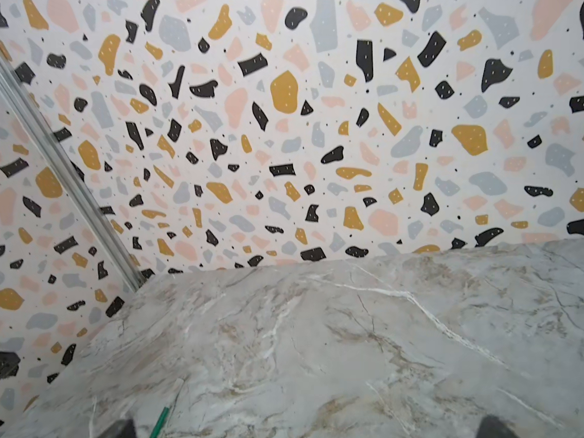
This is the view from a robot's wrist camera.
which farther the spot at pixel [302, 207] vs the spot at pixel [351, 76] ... The spot at pixel [302, 207]
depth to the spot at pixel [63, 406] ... 24.8 inches
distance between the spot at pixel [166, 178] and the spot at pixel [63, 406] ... 17.9 inches
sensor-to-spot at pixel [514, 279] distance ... 20.6 inches
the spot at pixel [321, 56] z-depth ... 22.8 inches
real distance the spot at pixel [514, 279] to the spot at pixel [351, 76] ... 15.7 inches
